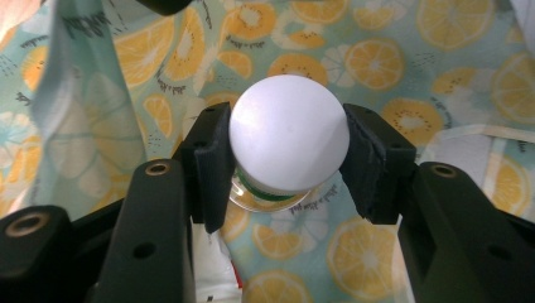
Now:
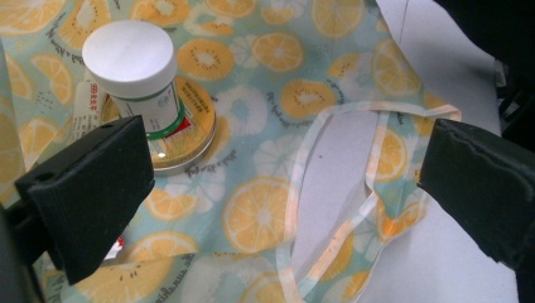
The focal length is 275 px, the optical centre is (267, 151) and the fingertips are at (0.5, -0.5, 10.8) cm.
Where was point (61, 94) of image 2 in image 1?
[165, 128]
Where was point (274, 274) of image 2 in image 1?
out of view
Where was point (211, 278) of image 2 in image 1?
out of view
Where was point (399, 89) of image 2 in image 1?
[527, 115]
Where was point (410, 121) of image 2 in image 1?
[533, 149]
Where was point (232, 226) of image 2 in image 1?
[337, 266]
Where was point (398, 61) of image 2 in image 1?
[531, 81]
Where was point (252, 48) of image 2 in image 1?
[346, 61]
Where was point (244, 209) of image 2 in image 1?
[348, 250]
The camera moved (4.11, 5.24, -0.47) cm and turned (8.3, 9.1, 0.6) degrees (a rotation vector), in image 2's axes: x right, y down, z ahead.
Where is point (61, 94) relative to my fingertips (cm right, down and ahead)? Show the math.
Same point in image 1: (165, 128)
Lens distortion: small
Corrected for the turn = (165, 128) rotated by (-8.3, -9.1, -0.6) degrees = (112, 169)
Shift in y = 169 - 94 = 75 px
Pixels from centre = 169 - 151 = 18 px
Depth = (focal length × move down - pixels from centre × move ahead) / shift = (275 × 5.24 - 18 × (-0.47)) / 75 = (1441 - (-8.46)) / 75 = 1449.46 / 75 = 19.3 cm
Right of the camera ≈ -14.7 cm
Down from the camera ≈ -4.1 cm
From the fingertips = (right, down, depth) - fingertips = (-14.7, -4.1, 19.3) - (0.5, -0.5, 10.8) = (-15.2, -3.6, 8.5) cm
Would the fingertips close on that exact spot? no
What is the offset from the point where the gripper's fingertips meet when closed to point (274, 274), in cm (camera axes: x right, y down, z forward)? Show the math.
Same point in image 1: out of view, so can't triangulate
Estimated depth ≈ 13.1 cm
Right of the camera = (x - centre x) × depth / focal length = (274 - 267) × 13.1 / 275 = 0.3 cm
Down from the camera = (y - centre y) × depth / focal length = (274 - 151) × 13.1 / 275 = 5.9 cm
From the fingertips = (right, down, depth) - fingertips = (0.3, 5.9, 13.1) - (0.5, -0.5, 10.8) = (-0.2, 6.4, 2.3) cm
Would the fingertips close on that exact spot? no
